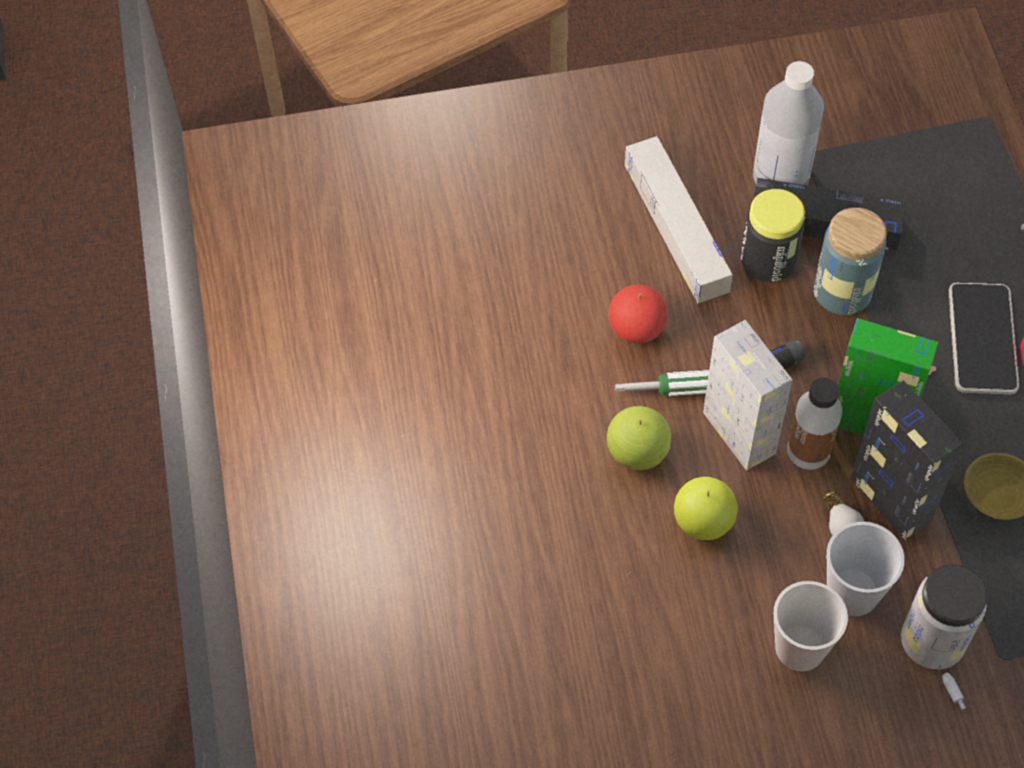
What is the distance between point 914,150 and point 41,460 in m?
1.598

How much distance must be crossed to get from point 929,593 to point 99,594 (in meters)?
1.593

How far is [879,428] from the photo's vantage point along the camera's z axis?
1.889m

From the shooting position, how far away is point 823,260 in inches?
81.10

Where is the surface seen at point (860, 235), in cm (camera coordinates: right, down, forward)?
(38.0, -16.2, 201.8)

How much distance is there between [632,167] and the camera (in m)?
2.201

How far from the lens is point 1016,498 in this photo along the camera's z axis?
1995 millimetres

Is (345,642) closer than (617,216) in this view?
Yes

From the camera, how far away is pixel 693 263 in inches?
83.20

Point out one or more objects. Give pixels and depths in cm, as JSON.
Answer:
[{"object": "bottle", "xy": [815, 425], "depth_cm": 194.1}]

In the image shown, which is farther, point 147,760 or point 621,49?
point 621,49

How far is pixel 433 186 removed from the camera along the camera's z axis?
2221 millimetres

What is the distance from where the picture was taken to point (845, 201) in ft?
7.061

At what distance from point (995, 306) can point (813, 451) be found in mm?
305

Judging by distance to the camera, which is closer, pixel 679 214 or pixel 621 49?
pixel 679 214

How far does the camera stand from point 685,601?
194.9 centimetres

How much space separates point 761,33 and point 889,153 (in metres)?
1.361

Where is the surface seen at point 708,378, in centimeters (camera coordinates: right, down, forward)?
(21.2, -0.6, 199.3)
